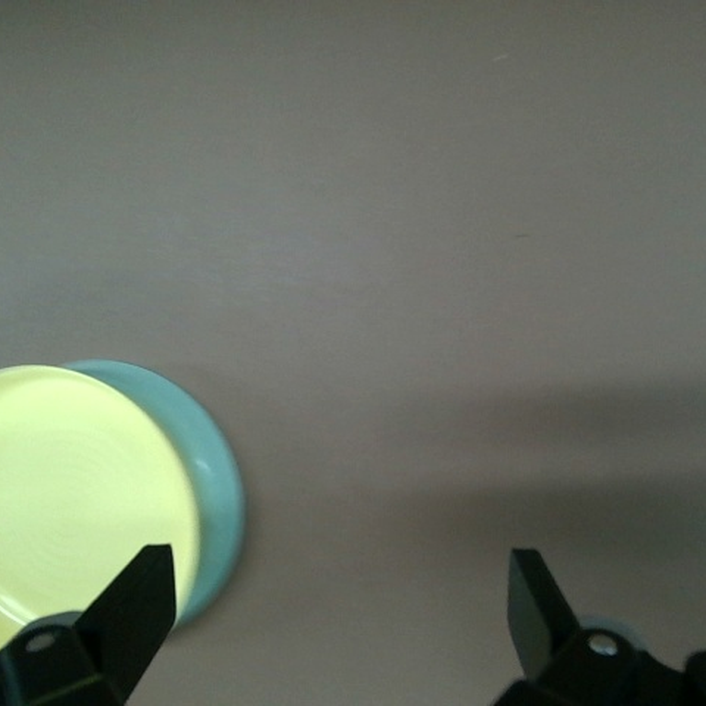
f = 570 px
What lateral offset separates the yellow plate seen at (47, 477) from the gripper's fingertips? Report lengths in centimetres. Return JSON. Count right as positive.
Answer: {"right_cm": -19.2}
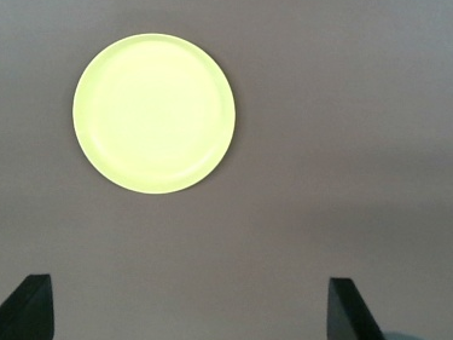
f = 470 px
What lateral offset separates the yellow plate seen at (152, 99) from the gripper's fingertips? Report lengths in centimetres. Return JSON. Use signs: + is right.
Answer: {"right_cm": -7.1}
